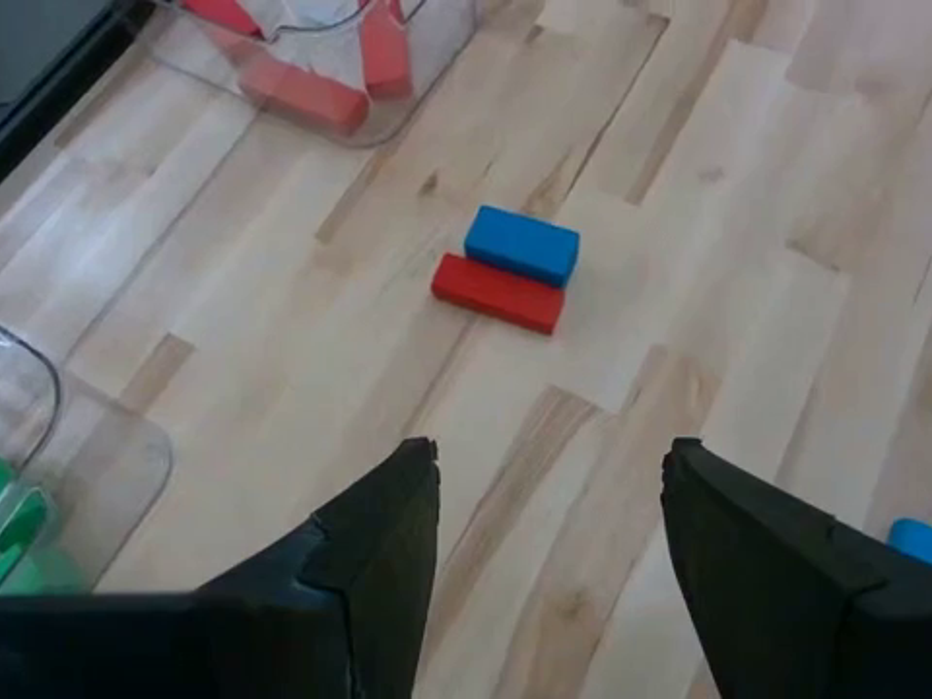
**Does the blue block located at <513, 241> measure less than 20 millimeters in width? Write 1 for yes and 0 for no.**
0

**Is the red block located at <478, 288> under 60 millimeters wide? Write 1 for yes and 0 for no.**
1

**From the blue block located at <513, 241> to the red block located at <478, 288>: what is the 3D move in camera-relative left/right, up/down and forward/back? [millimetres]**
left: 20, then down: 26, then forward: 6

